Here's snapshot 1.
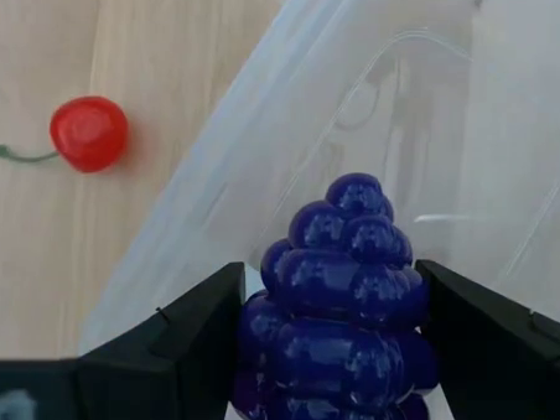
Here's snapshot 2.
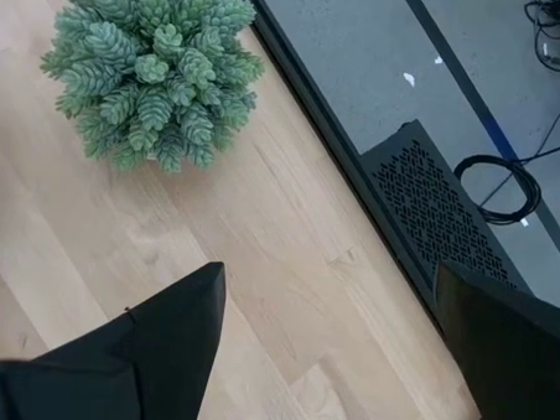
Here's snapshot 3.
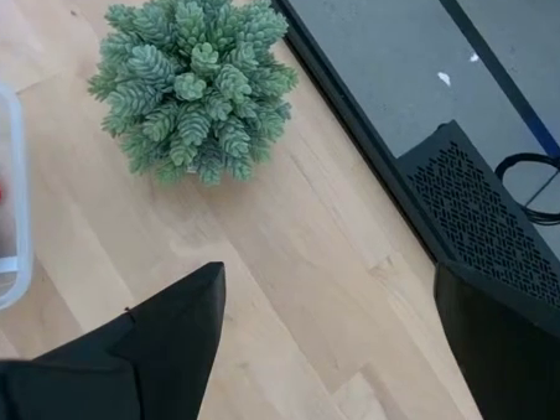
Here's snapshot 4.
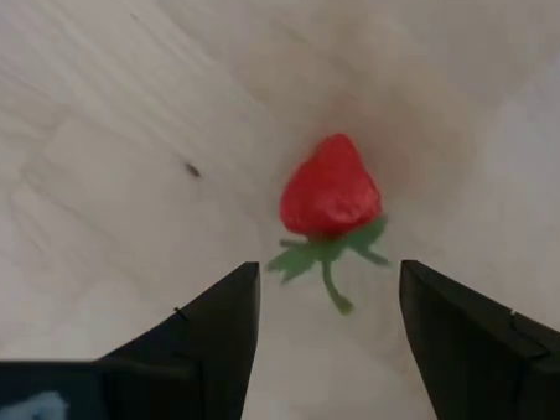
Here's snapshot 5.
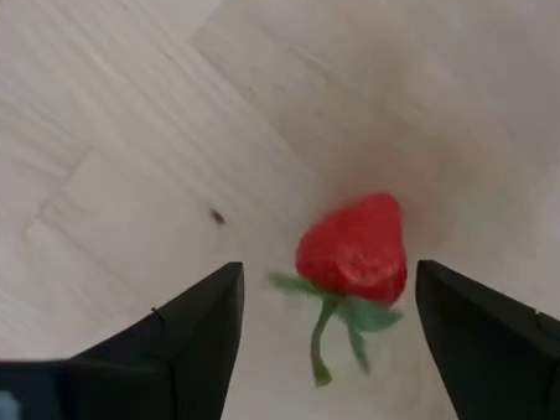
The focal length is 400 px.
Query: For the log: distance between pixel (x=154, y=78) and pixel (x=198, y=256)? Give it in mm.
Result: 63mm
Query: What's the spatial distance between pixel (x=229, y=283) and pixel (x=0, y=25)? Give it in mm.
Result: 114mm
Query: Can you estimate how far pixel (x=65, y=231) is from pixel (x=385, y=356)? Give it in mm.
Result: 129mm
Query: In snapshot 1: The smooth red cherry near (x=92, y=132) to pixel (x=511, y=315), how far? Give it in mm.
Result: 129mm
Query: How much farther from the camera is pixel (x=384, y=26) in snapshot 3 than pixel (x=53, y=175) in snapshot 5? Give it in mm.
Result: 1323mm
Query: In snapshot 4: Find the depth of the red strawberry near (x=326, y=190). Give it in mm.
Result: 122mm
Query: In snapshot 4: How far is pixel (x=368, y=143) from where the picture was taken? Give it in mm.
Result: 141mm
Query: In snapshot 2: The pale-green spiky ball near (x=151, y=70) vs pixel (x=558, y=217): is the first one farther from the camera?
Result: nope
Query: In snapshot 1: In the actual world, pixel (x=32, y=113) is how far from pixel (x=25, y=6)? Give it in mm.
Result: 42mm
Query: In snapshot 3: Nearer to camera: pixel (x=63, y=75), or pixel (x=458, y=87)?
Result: pixel (x=63, y=75)
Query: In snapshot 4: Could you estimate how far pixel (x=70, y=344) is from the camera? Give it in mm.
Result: 189mm
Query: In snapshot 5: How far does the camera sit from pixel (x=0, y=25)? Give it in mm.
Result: 128mm
